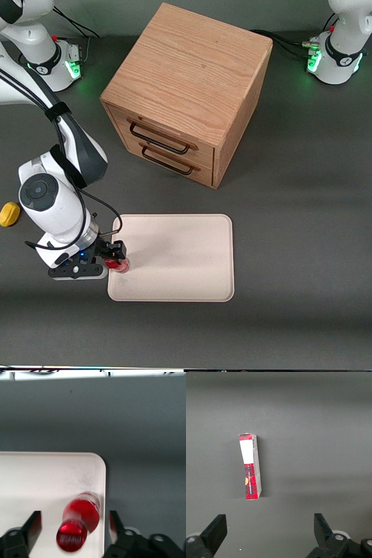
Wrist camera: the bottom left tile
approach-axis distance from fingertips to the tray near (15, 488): 7 inches.
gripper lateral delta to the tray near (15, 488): 5 inches left.
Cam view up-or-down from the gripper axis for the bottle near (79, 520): Down.
